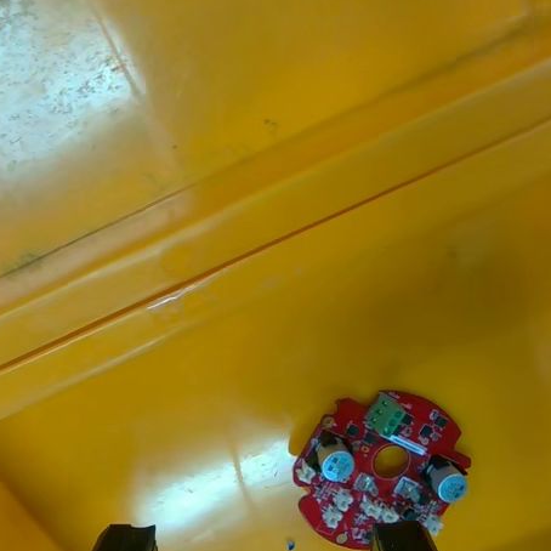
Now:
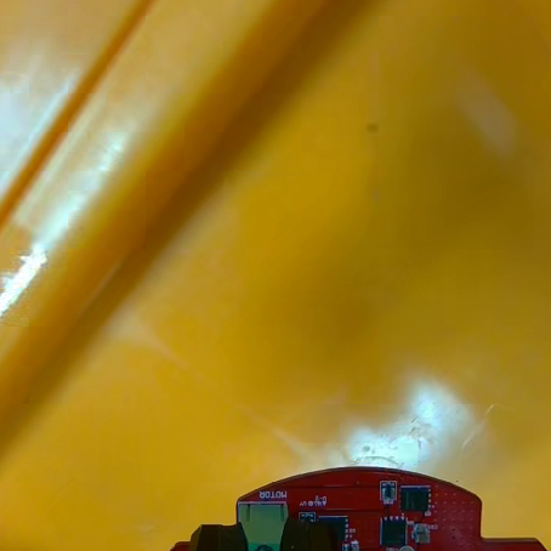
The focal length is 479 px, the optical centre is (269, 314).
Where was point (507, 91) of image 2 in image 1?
[535, 267]
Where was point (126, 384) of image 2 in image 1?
[202, 352]
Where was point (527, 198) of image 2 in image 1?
[517, 334]
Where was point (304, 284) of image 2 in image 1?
[361, 332]
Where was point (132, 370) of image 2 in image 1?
[212, 344]
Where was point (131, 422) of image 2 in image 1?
[188, 382]
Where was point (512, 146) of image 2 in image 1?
[523, 300]
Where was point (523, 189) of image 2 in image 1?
[517, 328]
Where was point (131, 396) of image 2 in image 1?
[200, 362]
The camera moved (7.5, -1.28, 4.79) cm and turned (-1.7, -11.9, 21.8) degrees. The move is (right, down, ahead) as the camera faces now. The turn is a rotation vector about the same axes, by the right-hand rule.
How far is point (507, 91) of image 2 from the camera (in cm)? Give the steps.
Match in image 1: (535, 267)
Lens distortion: small
Corrected for the turn = (535, 267) rotated by (1.7, 11.9, -21.8) degrees = (636, 114)
Disparity in x = 636 - 507 = 129 px
Pixels from centre = 636 - 269 = 367 px
Depth = (focal length * move right - pixels from centre * move ahead) / disparity = (479 * 7.5 - 367 * 4.79) / 129 = (3592.5 - 1757.93) / 129 = 1834.57 / 129 = 14.2 cm
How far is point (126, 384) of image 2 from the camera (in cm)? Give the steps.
Match in image 1: (202, 352)
Lens distortion: small
Corrected for the turn = (202, 352) rotated by (1.7, 11.9, -21.8) degrees = (316, 341)
Disparity in x = 316 - 126 = 190 px
Pixels from centre = 316 - 269 = 47 px
Depth = (focal length * move right - pixels from centre * move ahead) / disparity = (479 * 7.5 - 47 * 4.79) / 190 = (3592.5 - 225.13) / 190 = 3367.37 / 190 = 17.7 cm
